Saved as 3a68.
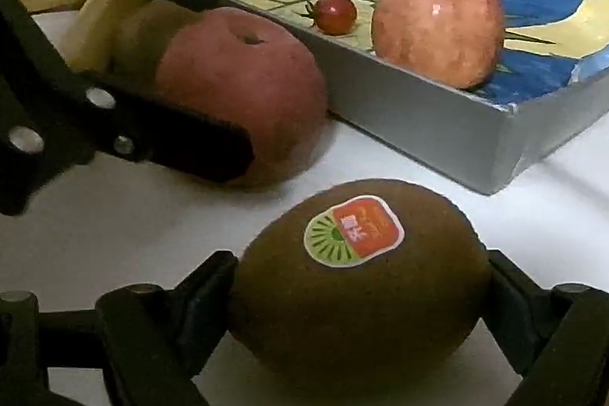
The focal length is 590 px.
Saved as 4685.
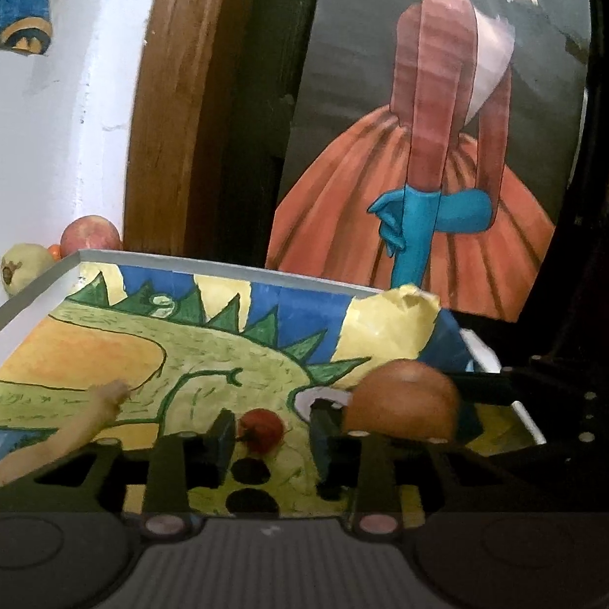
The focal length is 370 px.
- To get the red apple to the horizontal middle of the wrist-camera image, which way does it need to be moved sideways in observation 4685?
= right
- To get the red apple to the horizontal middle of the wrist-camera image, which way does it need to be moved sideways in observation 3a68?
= left
